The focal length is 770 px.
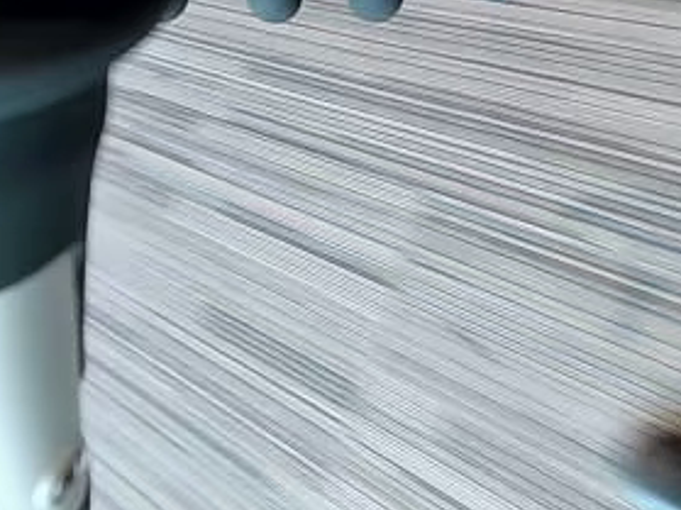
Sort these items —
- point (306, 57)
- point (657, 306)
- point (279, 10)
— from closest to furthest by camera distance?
point (279, 10) → point (657, 306) → point (306, 57)

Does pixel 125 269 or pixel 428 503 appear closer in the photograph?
pixel 428 503

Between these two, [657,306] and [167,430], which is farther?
[167,430]

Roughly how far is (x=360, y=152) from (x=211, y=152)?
184 millimetres

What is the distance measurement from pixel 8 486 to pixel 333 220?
680mm

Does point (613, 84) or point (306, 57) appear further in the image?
point (306, 57)

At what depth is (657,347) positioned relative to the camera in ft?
2.049

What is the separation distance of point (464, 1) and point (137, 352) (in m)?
0.512

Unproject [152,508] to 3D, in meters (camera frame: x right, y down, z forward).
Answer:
(-0.203, 0.270, 0.844)

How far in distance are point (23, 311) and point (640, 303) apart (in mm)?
620

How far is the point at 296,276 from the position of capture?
0.777 metres

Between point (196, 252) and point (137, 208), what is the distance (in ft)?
0.345

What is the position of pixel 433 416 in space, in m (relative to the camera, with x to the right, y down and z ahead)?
(0.077, 0.136, 0.705)

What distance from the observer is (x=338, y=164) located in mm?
762

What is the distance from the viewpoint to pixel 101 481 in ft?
2.882

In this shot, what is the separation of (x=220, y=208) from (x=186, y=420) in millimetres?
228

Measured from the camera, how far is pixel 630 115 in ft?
2.090

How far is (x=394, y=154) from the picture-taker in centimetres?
73.4

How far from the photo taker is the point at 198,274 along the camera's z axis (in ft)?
2.736

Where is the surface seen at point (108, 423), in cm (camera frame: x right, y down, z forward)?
(-26.5, 19.2, 88.1)

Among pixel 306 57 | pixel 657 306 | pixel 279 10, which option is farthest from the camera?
pixel 306 57

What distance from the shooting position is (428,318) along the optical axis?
2.334 ft

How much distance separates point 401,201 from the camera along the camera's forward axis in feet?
2.391
